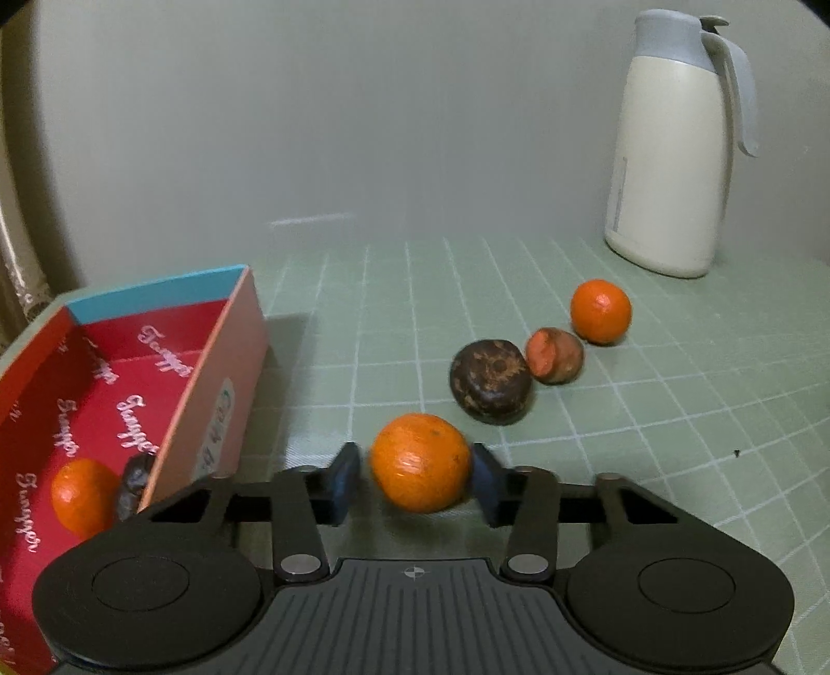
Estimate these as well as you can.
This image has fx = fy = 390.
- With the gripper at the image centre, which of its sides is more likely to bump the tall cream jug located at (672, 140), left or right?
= right
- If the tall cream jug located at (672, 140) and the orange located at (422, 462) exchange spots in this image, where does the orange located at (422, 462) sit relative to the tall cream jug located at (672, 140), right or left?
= right
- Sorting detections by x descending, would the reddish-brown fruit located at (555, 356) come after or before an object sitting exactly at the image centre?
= before
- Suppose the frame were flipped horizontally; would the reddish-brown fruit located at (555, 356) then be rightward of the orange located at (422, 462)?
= no
